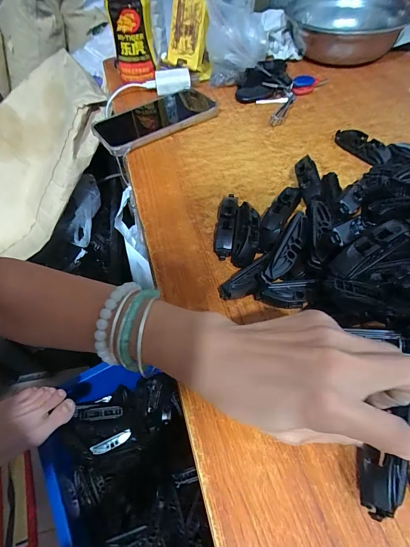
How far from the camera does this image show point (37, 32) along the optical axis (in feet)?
3.73

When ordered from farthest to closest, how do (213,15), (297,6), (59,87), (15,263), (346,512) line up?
1. (59,87)
2. (297,6)
3. (213,15)
4. (15,263)
5. (346,512)

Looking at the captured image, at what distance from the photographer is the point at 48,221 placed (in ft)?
2.32

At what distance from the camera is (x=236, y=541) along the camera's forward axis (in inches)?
6.48

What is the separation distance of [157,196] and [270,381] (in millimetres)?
266

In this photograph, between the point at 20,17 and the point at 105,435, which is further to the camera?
the point at 20,17

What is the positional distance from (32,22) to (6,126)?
26.40 inches

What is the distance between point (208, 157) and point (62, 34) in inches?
43.51

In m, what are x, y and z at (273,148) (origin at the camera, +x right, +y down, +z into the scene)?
(0.086, -0.157, 0.406)

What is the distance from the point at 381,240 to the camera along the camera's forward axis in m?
0.23

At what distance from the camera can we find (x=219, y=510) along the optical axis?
175 millimetres

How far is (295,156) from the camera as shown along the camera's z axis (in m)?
0.39

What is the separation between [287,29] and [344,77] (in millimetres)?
128

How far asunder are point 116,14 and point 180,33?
103 mm

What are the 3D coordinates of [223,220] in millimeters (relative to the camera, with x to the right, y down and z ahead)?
(18, -51, 308)

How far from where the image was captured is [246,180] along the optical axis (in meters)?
0.37

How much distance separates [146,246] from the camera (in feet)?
1.01

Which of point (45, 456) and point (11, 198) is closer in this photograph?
point (45, 456)

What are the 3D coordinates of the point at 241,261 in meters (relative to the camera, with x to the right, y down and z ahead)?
(0.032, -0.009, 0.276)

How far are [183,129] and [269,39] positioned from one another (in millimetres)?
268

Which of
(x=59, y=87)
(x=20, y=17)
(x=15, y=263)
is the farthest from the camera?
(x=20, y=17)

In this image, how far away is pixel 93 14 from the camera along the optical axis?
1109mm

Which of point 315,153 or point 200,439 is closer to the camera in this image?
point 200,439
